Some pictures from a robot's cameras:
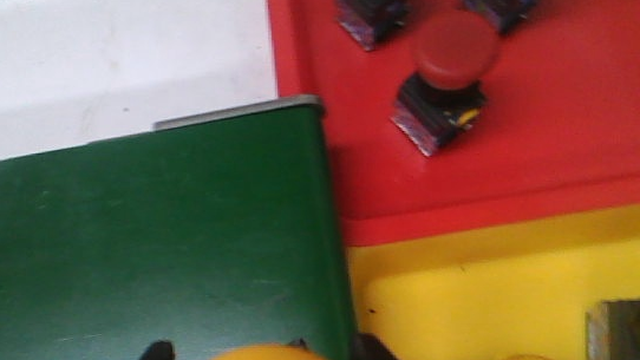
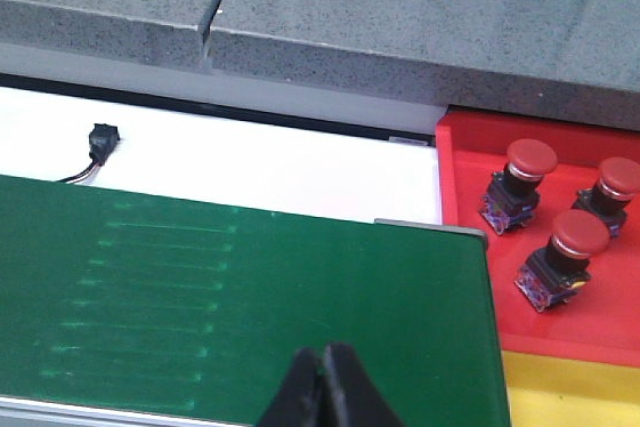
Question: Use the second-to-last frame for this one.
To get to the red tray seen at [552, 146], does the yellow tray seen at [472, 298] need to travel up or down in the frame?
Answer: up

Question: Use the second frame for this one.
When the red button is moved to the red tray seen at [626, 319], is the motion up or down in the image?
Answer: down

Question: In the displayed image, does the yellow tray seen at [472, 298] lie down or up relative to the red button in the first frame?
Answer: down

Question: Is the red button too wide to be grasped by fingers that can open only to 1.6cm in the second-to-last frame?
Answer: yes

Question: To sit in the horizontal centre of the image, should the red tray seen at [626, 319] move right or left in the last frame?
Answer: left

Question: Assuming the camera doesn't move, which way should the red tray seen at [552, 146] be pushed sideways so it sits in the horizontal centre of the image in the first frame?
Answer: left

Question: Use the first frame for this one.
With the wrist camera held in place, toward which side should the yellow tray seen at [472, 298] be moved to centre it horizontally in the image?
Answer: left

